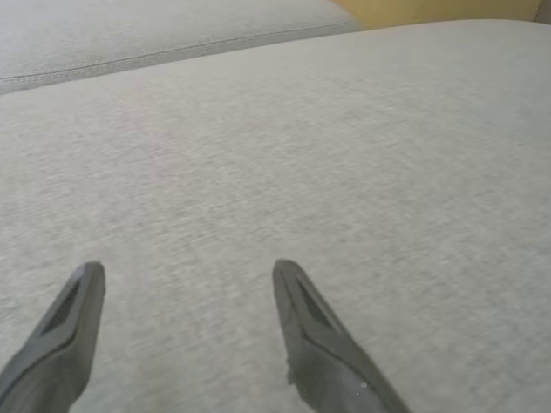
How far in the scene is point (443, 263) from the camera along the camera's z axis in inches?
5.96

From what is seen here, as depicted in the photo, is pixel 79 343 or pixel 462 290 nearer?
pixel 79 343

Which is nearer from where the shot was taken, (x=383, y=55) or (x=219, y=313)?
(x=219, y=313)

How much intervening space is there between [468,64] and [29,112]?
28.6 cm

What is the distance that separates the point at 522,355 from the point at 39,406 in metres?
0.125

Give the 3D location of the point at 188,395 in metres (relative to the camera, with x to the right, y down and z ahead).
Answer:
(-0.021, 0.047, 0.102)

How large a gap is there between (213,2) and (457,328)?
556 millimetres

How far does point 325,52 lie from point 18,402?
32.3cm

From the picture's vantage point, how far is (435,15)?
67.9 centimetres

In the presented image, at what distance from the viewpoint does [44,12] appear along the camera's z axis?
1.637 feet

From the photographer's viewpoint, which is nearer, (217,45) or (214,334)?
(214,334)

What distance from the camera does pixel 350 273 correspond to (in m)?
0.142

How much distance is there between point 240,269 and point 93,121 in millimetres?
132

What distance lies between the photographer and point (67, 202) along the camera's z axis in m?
0.154

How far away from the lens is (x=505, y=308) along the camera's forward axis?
14.1cm

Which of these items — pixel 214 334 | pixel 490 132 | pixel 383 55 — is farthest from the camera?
pixel 383 55

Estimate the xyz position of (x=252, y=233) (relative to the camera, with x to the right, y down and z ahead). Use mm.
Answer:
(-8, 10, 151)

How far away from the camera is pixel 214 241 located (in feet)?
0.476

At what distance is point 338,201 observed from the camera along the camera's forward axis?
0.171 metres

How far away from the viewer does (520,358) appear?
0.128 m

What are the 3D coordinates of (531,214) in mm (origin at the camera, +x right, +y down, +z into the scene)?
(94, 4, 180)

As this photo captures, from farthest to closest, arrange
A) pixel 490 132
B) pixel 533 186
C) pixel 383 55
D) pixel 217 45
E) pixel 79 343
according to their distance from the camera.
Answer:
pixel 217 45
pixel 383 55
pixel 490 132
pixel 533 186
pixel 79 343

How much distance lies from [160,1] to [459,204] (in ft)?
1.673
